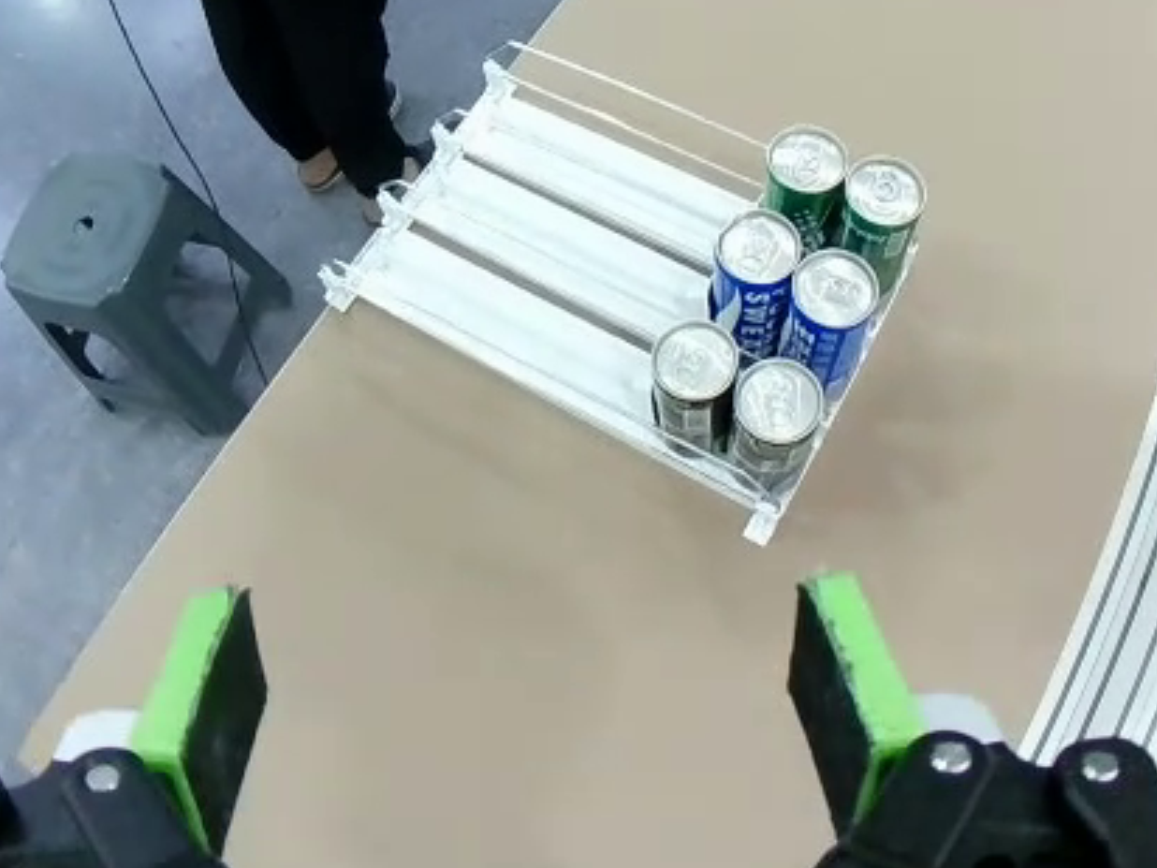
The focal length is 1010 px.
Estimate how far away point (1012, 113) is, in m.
0.778
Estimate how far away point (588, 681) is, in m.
0.628
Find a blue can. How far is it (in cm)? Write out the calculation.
Location: (759, 251)
Edge pixels: (713, 274), (790, 291)
Apparent span = √((790 - 713)² + (291 - 274)²) = 79 px
True span ≈ 4.7 cm
Distance = focal length · true span / apparent span = 1010 · 4.7 / 79 = 60.1 cm
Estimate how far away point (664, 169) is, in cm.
79.2
